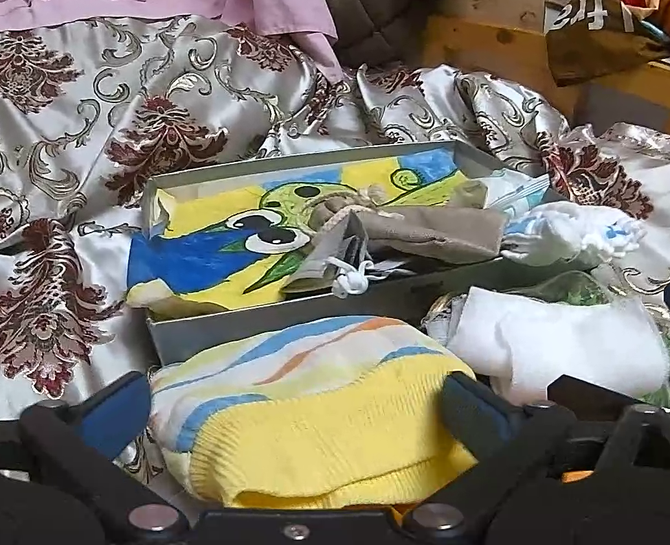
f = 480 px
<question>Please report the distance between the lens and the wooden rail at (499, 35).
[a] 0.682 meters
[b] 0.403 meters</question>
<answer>[a]</answer>
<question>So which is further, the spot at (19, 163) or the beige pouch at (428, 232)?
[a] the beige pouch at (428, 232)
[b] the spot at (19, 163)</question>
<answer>[b]</answer>
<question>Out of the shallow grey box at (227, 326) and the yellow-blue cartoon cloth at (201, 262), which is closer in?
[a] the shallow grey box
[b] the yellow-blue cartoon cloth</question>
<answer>[a]</answer>
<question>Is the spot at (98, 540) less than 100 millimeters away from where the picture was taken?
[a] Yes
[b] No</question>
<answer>[a]</answer>
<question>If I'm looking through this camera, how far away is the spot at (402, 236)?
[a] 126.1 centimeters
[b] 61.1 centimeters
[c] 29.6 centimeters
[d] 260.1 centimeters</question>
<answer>[c]</answer>
